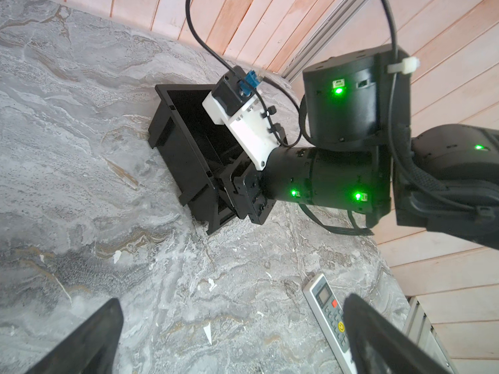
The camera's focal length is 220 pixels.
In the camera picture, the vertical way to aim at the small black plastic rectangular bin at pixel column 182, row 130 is up.
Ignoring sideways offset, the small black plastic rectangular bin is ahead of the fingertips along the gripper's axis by twenty centimetres.
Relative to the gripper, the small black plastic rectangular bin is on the left.
